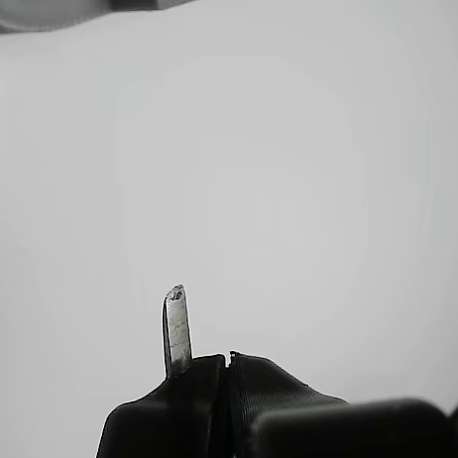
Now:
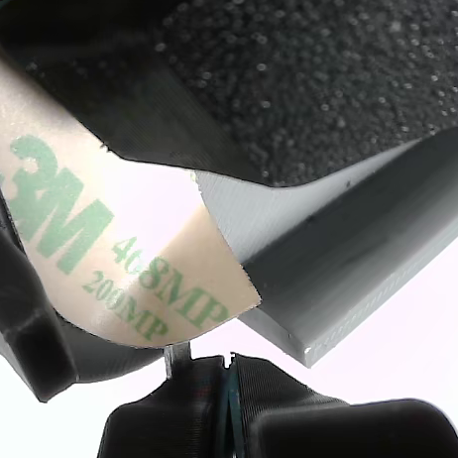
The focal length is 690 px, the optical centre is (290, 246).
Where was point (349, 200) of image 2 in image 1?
out of view
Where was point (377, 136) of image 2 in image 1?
out of view
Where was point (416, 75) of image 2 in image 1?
out of view
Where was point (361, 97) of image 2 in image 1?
out of view
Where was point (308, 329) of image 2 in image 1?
out of view
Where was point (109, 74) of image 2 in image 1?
out of view
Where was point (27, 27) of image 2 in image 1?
out of view
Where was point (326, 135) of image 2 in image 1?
out of view
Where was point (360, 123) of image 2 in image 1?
out of view
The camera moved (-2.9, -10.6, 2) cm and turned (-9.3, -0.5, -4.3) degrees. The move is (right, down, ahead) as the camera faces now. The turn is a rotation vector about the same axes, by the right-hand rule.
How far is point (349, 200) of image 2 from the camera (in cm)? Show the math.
In image 1: out of view, so can't triangulate
Depth ≈ 14.3 cm
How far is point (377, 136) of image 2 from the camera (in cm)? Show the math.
In image 1: out of view, so can't triangulate
Depth ≈ 7.0 cm
